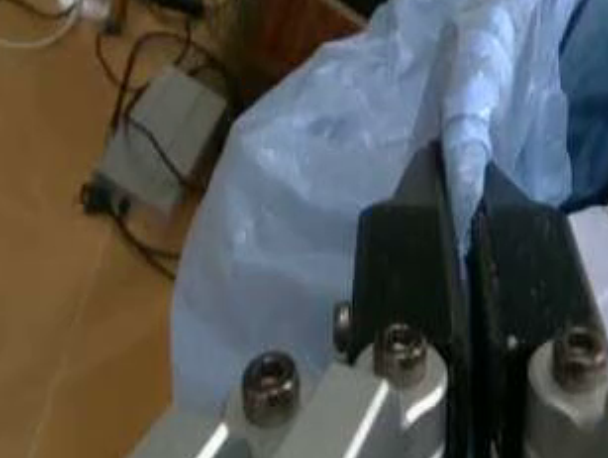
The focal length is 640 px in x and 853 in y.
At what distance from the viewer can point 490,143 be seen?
4.89 inches

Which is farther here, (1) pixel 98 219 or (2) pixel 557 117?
(1) pixel 98 219

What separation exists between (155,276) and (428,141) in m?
0.987

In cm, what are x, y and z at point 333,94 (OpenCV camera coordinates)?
(0.8, -2.4, 15.5)

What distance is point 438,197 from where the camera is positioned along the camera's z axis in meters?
0.110

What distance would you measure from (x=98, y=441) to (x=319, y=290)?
864mm

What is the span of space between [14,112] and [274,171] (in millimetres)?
1108

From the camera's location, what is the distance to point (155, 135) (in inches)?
44.64

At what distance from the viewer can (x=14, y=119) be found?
1.134m

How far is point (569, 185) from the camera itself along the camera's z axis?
164 mm

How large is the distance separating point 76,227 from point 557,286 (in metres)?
1.055

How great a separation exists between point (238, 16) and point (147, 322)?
60.2 centimetres

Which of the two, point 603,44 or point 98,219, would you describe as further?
point 98,219

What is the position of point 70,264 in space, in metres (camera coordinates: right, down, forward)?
(-0.349, 0.039, 1.041)

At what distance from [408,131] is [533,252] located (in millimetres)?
53

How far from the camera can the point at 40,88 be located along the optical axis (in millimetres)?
1181

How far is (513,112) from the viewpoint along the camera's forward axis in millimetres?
140

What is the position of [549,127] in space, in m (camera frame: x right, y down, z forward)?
(0.063, -0.019, 0.157)

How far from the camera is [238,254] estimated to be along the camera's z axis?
14.7 cm

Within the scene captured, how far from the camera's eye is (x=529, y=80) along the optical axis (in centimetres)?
14.7
